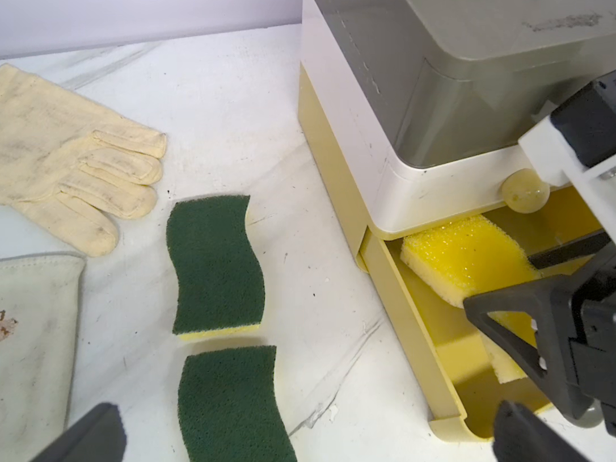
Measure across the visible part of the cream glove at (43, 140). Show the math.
Real size: about 13.6 cm
Edge pixels: (9, 205), (70, 91)
Apparent size = sqrt((70 - 9)^2 + (205 - 91)^2) = 129 px
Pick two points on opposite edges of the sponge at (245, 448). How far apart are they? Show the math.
Real size: about 6.9 cm
Edge pixels: (187, 452), (292, 446)
Apparent size = sqrt((292 - 187)^2 + (452 - 446)^2) = 105 px
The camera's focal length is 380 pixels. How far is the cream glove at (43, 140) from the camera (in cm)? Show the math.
Distance = focal length * real size / apparent size = 380 * 13.6 / 129 = 40.1 cm
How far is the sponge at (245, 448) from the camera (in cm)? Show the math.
Distance = focal length * real size / apparent size = 380 * 6.9 / 105 = 25.0 cm
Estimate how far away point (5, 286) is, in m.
0.313
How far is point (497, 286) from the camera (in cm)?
25.9
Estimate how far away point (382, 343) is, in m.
0.315
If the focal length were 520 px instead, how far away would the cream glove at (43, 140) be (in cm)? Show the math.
Distance = focal length * real size / apparent size = 520 * 13.6 / 129 = 54.8 cm
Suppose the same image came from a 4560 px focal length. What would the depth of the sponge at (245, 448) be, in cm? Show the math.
Distance = focal length * real size / apparent size = 4560 * 6.9 / 105 = 299.7 cm
